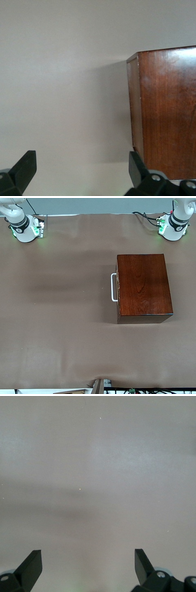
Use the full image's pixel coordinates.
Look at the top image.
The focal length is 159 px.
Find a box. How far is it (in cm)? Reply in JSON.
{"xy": [181, 110], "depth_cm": 38.7}
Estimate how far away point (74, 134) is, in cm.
64.1
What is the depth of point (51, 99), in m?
0.627
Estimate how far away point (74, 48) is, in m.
0.589
